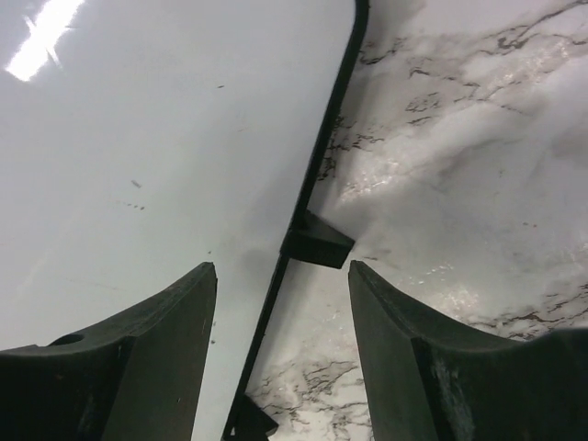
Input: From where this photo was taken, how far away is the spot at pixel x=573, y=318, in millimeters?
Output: About 142 mm.
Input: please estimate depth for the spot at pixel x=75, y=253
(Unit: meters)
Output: About 0.151 m.
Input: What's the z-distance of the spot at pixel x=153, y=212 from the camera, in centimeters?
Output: About 14.3 cm.
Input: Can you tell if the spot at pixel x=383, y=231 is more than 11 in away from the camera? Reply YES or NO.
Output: NO.
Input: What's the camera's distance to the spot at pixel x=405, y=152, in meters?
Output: About 0.161 m.
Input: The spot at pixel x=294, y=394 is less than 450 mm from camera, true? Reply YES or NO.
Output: YES.
